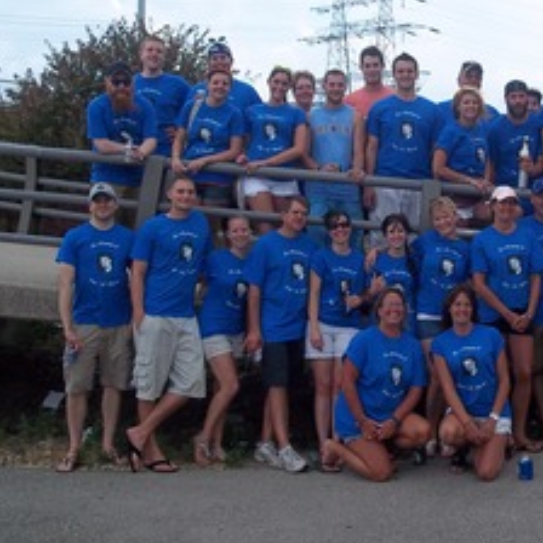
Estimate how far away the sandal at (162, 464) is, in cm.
700.0
